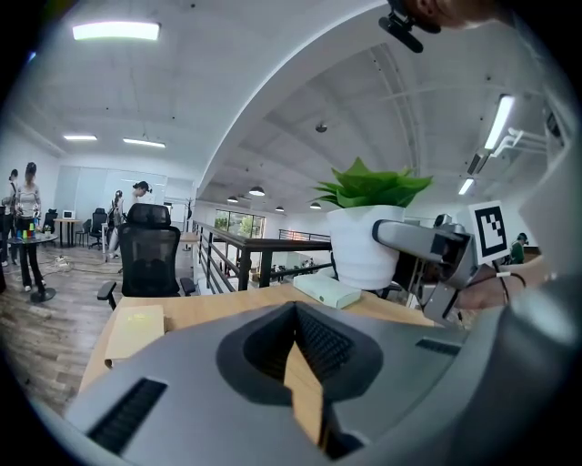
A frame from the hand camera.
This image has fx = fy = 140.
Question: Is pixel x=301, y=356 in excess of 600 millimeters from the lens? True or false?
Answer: False

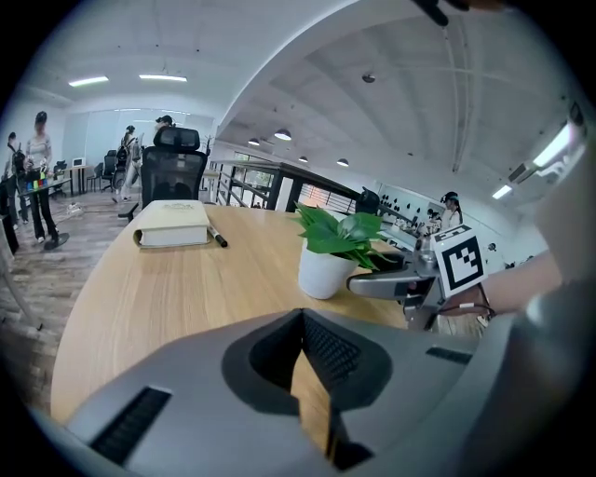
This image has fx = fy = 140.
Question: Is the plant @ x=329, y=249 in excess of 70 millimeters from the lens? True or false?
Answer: True

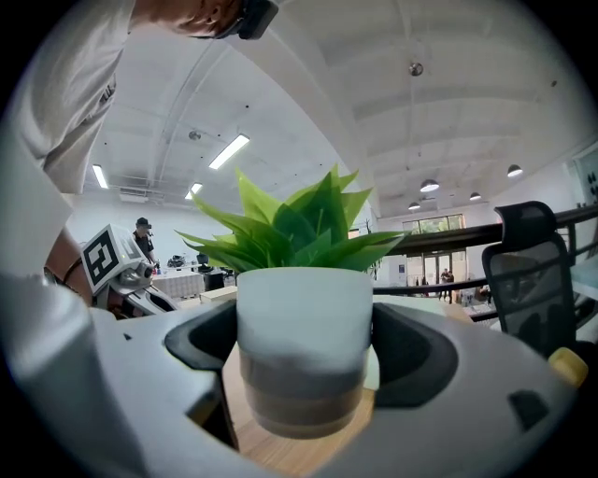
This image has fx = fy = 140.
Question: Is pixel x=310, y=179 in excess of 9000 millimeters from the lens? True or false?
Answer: False

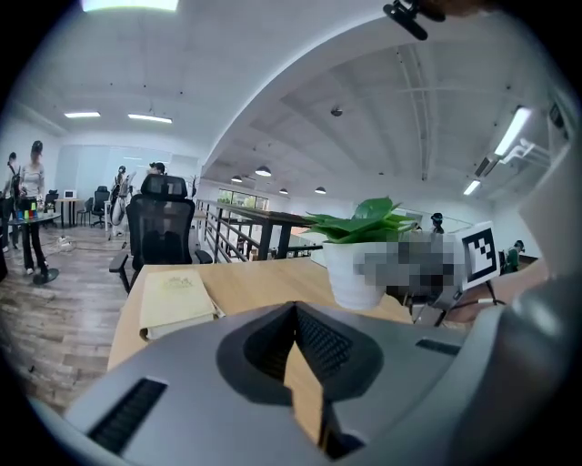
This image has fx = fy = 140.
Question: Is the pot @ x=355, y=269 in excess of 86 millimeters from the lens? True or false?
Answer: True

